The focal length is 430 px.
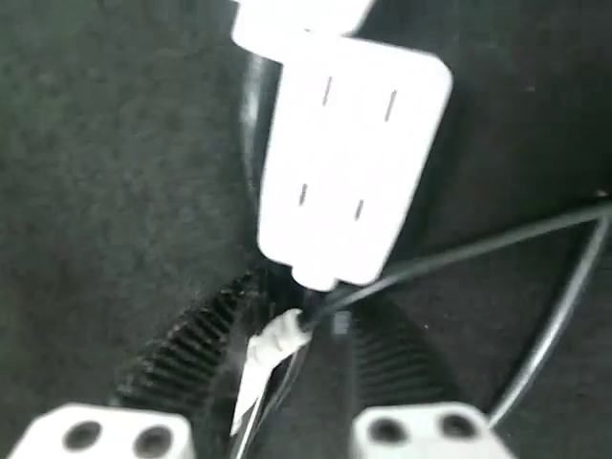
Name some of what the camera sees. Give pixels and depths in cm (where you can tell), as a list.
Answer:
- white socket [348,163]: 10.6 cm
- cords [459,251]

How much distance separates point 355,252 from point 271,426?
82 mm

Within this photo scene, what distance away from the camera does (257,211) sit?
0.12m

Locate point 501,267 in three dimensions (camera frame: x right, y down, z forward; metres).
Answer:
(0.055, 0.012, 0.120)

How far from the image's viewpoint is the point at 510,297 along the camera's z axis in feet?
0.41

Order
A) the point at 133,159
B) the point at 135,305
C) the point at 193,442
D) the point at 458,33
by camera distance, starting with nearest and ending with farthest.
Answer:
the point at 193,442, the point at 458,33, the point at 133,159, the point at 135,305

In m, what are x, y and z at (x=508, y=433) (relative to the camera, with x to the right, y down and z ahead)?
(0.068, 0.069, 0.143)

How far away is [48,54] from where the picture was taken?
11.1 cm

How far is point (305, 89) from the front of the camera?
97 millimetres

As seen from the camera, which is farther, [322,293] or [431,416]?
[322,293]

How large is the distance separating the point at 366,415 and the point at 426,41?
8.1cm

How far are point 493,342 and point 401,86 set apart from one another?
8.2 cm

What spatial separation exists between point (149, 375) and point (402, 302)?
0.07 metres

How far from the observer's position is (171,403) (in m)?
0.08

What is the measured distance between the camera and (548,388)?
0.13 meters

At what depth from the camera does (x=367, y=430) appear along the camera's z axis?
3.02 inches

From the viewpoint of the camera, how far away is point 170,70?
0.11m

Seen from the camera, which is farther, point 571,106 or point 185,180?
point 185,180
